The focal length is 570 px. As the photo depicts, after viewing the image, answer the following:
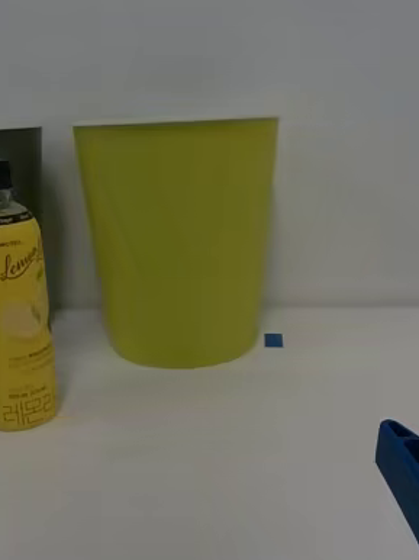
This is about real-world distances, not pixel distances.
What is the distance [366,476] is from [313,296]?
34.8 cm

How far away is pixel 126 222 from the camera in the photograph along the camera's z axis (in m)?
0.499

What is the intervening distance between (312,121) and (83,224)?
0.296 metres

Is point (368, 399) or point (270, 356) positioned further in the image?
point (270, 356)

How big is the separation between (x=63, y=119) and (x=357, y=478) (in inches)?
19.56

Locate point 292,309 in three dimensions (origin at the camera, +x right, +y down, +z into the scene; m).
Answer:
(0.099, 0.036, 0.701)

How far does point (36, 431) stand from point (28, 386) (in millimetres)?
37

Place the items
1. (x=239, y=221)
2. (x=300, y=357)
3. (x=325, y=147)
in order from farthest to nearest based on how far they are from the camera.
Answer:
(x=325, y=147) → (x=300, y=357) → (x=239, y=221)

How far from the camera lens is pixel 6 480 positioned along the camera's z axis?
373mm

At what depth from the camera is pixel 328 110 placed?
0.639 m

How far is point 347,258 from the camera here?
2.276 feet

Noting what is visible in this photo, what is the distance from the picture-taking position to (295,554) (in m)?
0.313

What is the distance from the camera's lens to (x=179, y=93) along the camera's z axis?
639 millimetres

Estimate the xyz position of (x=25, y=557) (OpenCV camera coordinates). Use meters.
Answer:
(-0.102, 0.154, 0.308)

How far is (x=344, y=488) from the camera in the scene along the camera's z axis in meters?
0.369

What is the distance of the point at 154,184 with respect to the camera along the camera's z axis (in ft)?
1.563

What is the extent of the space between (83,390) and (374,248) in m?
0.386

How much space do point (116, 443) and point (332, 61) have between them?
458 millimetres

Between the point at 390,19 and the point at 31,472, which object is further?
the point at 390,19

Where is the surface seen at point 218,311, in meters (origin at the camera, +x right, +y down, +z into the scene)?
(0.007, 0.029, 0.530)

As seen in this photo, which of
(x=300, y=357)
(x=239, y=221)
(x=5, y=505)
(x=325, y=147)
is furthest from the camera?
(x=325, y=147)

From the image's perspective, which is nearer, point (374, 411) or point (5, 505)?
point (5, 505)

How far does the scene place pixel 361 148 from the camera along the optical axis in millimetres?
651
